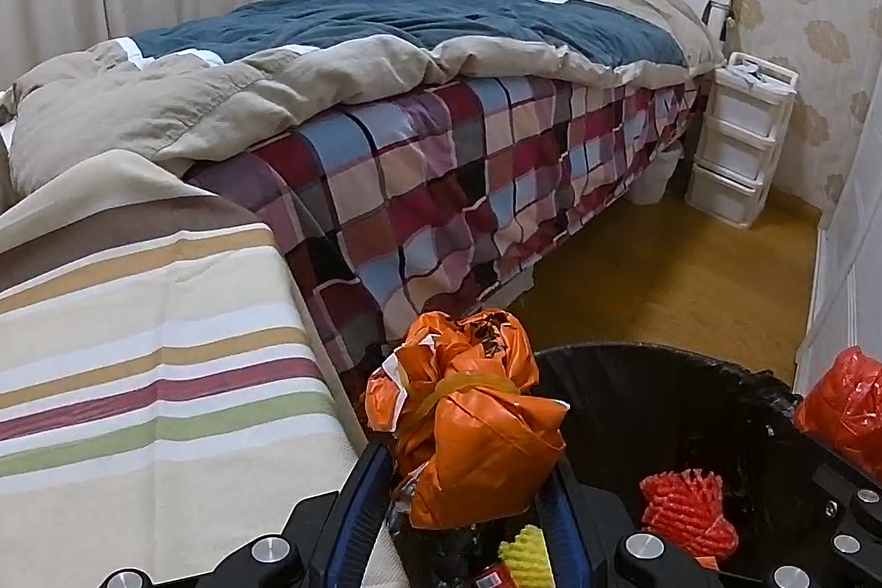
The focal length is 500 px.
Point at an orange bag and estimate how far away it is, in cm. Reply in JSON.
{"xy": [451, 401], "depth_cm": 9.9}
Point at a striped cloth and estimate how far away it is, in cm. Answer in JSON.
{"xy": [110, 386], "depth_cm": 18.1}
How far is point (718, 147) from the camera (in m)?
1.469
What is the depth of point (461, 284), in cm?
73.2
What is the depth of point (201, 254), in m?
0.253
